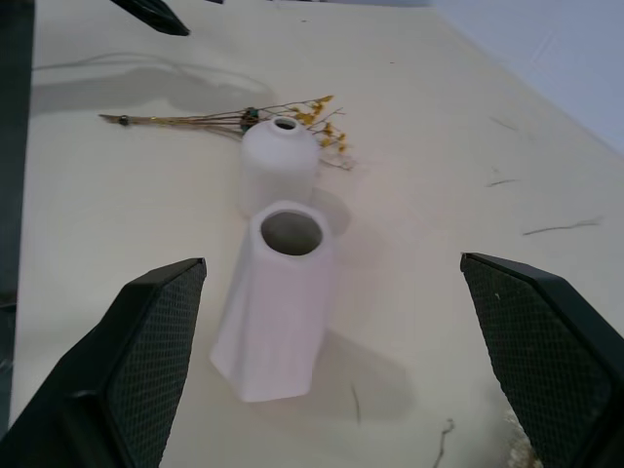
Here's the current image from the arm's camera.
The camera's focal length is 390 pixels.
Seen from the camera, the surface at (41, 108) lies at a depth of 42 cm.
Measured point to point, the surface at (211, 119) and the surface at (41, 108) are 18 cm apart.
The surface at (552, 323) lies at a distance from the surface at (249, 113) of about 43 cm.
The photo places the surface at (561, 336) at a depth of 7 cm.
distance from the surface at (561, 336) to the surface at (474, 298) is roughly 3 cm
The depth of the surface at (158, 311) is 7 cm.
